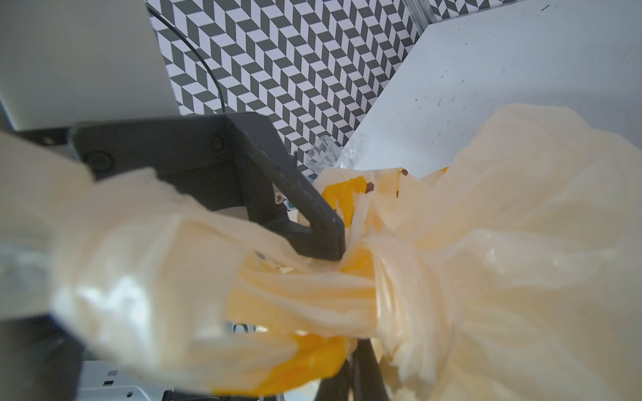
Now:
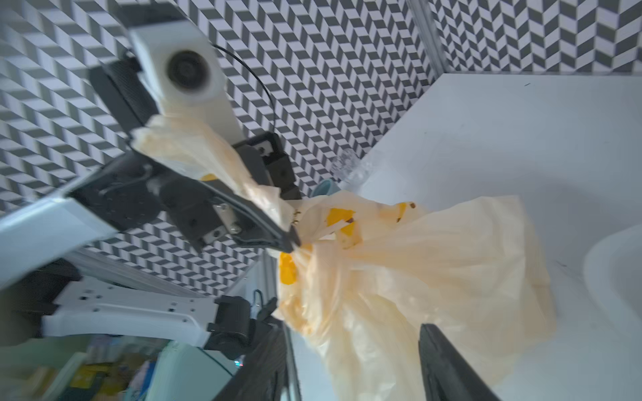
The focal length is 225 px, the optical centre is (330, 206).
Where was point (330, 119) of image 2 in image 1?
[299, 104]
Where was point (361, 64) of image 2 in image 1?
[326, 28]
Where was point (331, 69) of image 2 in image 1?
[289, 40]
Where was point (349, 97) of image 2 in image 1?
[318, 73]
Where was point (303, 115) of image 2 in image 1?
[264, 104]
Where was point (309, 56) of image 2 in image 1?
[258, 26]
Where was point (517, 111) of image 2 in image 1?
[537, 47]
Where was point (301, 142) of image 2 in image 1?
hidden
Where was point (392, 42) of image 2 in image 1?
out of view
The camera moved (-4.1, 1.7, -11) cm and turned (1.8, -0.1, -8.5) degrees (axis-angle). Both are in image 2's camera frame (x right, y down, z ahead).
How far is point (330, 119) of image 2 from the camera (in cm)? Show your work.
Match in image 1: (299, 104)
Lens distortion: small, but non-square pixels can throw off triangulation
Depth ≈ 65.8 cm
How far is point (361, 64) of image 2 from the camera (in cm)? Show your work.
Match in image 1: (326, 28)
Lens distortion: small, but non-square pixels can throw off triangulation
Depth ≈ 61.4 cm
